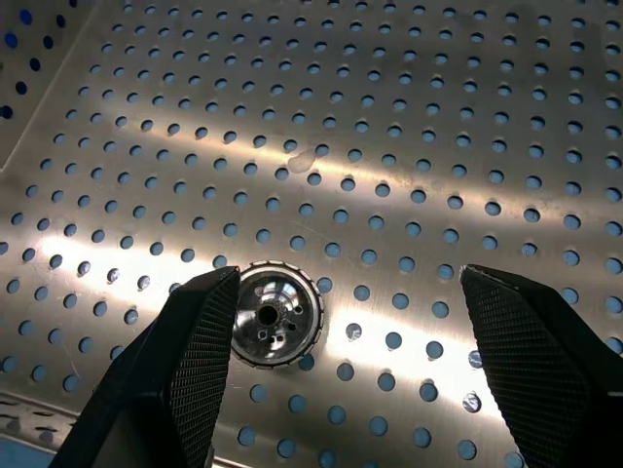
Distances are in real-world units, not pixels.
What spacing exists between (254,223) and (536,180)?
15.3 cm

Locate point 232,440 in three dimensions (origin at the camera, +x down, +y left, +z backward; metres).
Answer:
(0.093, 0.033, -0.173)

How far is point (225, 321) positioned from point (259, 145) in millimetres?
155

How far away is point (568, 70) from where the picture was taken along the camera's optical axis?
0.223m

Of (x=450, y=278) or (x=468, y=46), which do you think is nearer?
(x=450, y=278)

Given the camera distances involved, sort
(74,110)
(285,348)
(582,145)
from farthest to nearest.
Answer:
(74,110) → (582,145) → (285,348)

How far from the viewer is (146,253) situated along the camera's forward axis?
20.8cm

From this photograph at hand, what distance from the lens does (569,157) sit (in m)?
0.208

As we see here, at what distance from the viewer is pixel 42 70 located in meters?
0.247

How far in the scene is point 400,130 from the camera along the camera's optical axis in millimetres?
220

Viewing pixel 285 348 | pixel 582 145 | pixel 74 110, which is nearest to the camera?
pixel 285 348

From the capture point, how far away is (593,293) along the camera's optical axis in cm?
18.1

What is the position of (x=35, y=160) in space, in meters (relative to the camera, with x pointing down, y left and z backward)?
(-0.046, 0.166, -0.235)

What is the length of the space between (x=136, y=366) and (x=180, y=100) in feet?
0.697

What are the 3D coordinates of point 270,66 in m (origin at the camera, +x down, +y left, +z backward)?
(-0.106, 0.023, -0.242)

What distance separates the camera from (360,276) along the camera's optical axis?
0.633 ft

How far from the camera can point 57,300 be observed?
203mm

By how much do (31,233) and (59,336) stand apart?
6.4cm

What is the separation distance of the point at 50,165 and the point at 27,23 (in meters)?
0.087

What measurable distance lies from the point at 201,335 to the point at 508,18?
27.6 centimetres

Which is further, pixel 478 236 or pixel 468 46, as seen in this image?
pixel 468 46

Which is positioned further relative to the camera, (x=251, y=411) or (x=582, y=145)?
(x=582, y=145)

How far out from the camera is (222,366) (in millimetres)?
87
